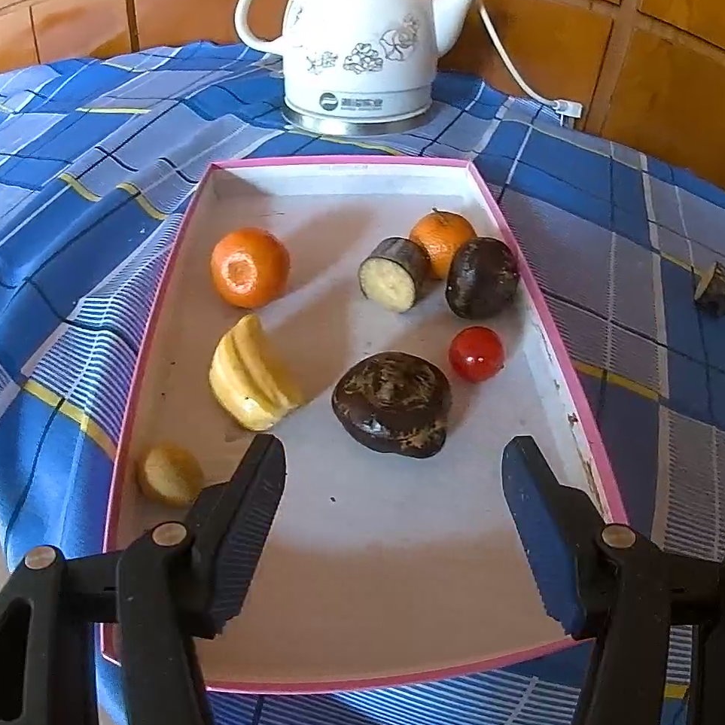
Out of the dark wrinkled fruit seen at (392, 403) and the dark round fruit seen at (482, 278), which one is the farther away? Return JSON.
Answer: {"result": "dark round fruit"}
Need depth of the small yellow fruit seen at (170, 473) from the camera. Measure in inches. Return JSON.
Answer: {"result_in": 6.0}
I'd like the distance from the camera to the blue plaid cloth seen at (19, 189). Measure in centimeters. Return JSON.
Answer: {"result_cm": 32.8}
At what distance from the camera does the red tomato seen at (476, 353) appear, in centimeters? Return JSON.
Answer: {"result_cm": 20.7}
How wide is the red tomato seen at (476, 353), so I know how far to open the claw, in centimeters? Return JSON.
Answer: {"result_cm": 2.6}
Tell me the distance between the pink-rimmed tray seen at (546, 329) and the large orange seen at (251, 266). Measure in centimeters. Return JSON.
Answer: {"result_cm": 14.7}
